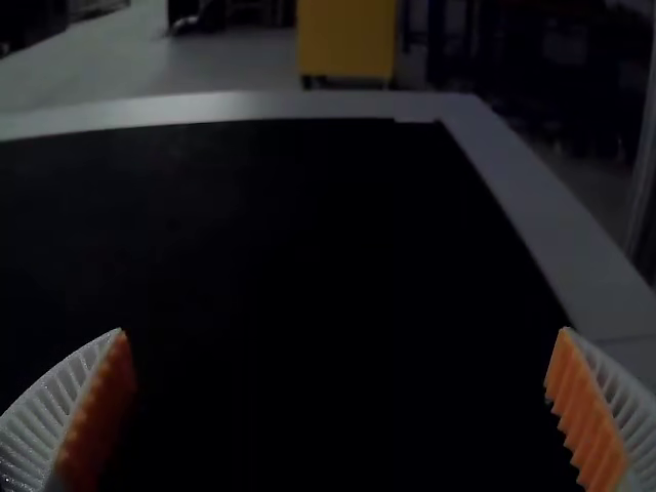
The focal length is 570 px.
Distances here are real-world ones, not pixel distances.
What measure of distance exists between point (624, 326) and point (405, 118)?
58.2cm

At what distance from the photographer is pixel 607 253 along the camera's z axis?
52.4 cm

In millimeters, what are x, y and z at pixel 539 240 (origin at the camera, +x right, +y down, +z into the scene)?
(209, -18, 547)

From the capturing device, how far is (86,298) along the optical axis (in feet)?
1.442

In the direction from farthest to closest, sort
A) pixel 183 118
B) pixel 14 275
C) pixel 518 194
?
pixel 183 118
pixel 518 194
pixel 14 275

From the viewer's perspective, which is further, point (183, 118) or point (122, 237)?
point (183, 118)

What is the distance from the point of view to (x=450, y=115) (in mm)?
930

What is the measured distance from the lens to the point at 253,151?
73.5cm

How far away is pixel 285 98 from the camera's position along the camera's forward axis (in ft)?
3.282

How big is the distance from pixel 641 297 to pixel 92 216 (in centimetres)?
57.0

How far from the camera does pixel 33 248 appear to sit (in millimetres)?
508

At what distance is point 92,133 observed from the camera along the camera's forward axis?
82.2 cm

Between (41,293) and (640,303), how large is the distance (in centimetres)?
54.1

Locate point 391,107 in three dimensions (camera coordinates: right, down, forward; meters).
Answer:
(0.097, -0.266, 0.963)

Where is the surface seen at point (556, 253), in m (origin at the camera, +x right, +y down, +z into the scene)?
(0.218, -0.004, 0.523)

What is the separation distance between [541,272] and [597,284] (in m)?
0.057

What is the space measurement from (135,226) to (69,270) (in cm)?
9.9

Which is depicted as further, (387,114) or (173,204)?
(387,114)

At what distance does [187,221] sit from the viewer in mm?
561

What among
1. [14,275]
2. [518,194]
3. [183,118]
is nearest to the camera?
[14,275]

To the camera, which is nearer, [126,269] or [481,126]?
[126,269]

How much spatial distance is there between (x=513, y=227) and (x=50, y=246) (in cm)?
48.1

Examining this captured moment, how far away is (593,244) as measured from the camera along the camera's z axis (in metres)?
0.541
